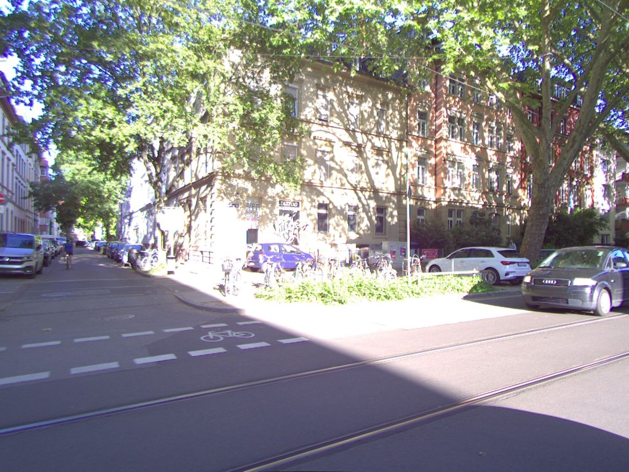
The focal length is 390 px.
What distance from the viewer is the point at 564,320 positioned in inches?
301

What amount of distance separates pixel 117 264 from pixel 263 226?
1107 centimetres

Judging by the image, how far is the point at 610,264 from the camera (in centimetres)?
929

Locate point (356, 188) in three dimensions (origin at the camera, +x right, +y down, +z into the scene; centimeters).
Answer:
(282, -308, 2633)

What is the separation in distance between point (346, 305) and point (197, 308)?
12.2 feet

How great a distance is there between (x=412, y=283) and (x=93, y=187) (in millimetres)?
41111

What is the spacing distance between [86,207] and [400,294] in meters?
41.9

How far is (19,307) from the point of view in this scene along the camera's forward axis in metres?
9.43

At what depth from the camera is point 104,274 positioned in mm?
18154

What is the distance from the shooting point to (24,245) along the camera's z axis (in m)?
16.8

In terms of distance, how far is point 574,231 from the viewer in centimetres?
3450

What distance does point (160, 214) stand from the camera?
16.9 metres

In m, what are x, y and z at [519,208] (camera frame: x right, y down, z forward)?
(19.16, -2.45, 36.65)

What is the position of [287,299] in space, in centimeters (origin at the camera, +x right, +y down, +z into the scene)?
(-73, 166, 1042)

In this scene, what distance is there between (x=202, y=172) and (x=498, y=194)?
24957 millimetres

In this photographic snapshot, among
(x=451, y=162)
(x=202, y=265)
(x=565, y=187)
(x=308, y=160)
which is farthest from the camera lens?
(x=565, y=187)

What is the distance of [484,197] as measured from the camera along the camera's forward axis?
3269cm

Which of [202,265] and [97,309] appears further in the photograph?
[202,265]

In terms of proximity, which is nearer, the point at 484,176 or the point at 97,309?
the point at 97,309

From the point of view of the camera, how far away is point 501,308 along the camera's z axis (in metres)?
9.32

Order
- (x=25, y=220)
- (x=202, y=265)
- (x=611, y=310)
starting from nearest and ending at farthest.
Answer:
(x=611, y=310) < (x=202, y=265) < (x=25, y=220)

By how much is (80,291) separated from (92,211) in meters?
35.4

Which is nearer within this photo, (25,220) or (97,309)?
(97,309)
